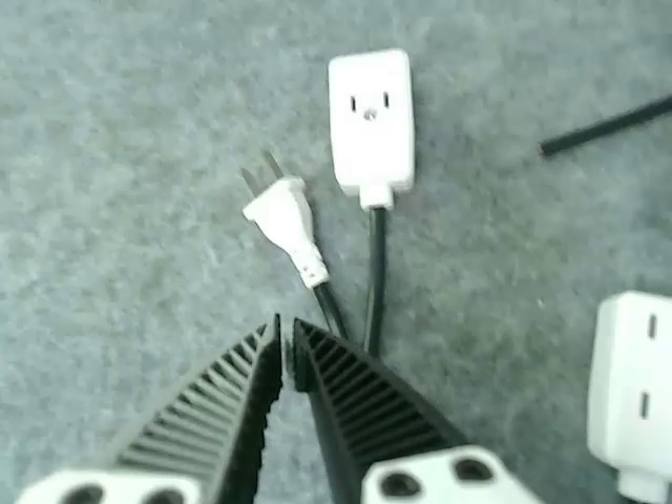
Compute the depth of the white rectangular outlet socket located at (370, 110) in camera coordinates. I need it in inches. The depth is 6.3 inches.
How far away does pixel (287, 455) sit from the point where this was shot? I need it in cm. About 15.0 centimeters from the camera.
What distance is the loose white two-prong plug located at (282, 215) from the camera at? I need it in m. About 0.162 meters from the camera.
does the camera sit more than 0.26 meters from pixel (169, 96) No.
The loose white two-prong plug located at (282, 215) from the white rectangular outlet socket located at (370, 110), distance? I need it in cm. That's roughly 4.6 centimeters.
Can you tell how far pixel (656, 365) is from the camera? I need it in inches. It's 5.1 inches away.
